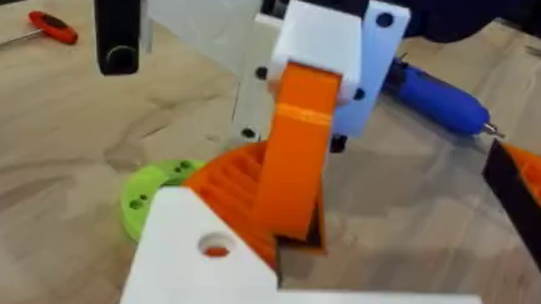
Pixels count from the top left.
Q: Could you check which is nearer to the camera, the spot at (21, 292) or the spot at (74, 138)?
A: I'd say the spot at (21, 292).
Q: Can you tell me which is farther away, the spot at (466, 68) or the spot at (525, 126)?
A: The spot at (466, 68) is further.
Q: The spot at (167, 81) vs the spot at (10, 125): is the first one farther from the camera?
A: yes
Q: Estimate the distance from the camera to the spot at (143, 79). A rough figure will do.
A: The depth is 495 mm.
